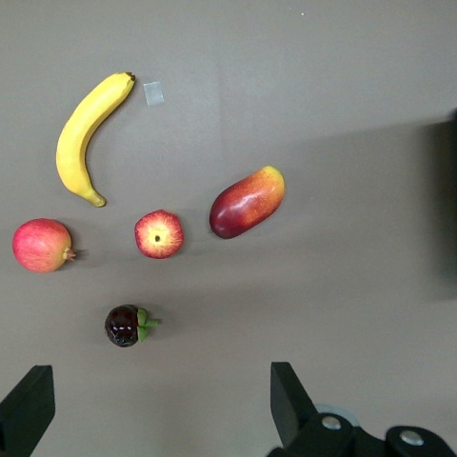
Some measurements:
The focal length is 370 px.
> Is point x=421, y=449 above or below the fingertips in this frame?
below
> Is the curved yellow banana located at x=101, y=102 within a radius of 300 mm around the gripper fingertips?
no
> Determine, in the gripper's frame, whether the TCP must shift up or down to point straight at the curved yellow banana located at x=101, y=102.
up
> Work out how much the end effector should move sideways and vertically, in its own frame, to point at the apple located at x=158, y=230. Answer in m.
0.029 m to the left and 0.035 m up
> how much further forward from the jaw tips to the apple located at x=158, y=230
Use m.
0.335 m
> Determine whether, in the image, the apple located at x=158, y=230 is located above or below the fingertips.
above
